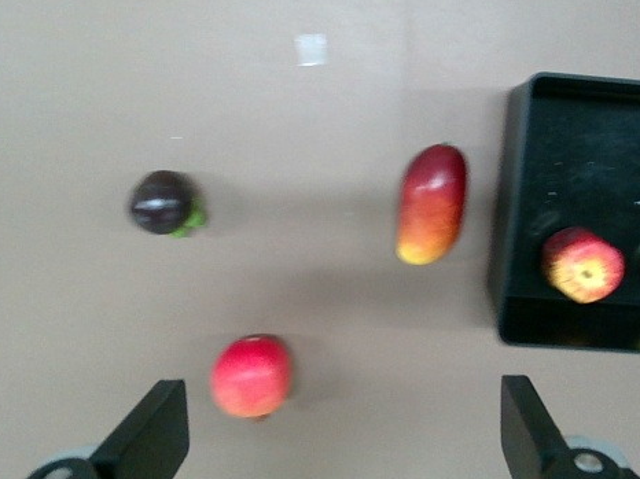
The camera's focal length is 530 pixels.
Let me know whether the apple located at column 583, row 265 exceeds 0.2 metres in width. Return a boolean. False
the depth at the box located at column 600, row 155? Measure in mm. It's about 546 millimetres away.
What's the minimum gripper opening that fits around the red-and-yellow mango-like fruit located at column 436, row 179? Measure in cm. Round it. 6 centimetres or so.
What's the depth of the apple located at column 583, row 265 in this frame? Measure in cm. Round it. It's 49 centimetres away.
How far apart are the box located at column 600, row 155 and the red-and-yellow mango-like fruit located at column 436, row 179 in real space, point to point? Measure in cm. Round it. 19 centimetres or so.
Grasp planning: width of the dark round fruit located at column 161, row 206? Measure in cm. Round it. About 5 centimetres across.
